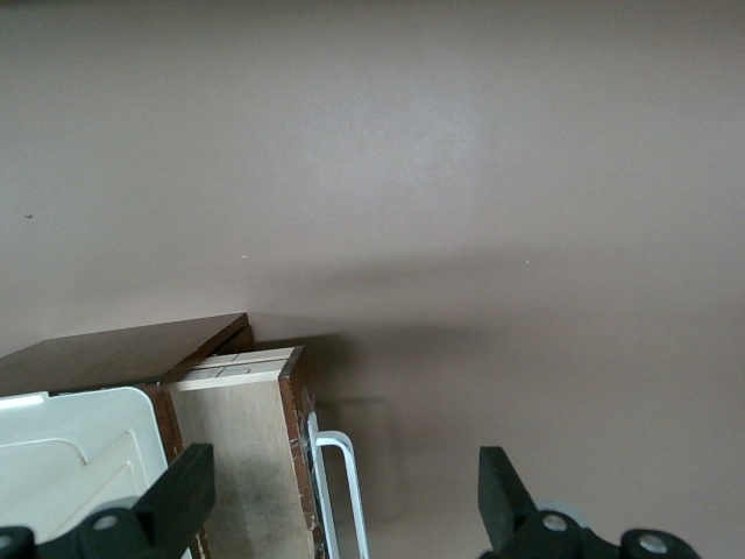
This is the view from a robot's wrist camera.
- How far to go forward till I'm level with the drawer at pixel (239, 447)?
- 20.2 cm along the approach axis.
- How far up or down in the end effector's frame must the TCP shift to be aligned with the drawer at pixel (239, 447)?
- The gripper should go 12.0 cm down.
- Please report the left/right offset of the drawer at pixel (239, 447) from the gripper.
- Best guess: 10.3 cm to the left.
